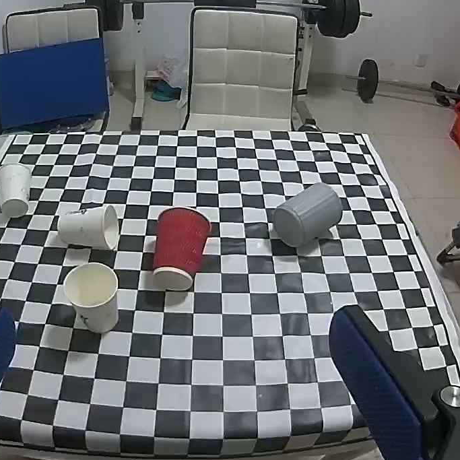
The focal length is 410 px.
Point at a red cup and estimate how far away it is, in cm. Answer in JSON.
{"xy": [180, 249], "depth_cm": 62.0}
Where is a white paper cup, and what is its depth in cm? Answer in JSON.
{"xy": [93, 296], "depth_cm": 54.9}
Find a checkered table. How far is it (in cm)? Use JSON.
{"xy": [242, 382], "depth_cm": 51.6}
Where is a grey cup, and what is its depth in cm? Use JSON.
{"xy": [307, 213], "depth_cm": 66.7}
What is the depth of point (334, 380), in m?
0.508
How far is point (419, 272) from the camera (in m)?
0.645
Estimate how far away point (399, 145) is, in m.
2.230
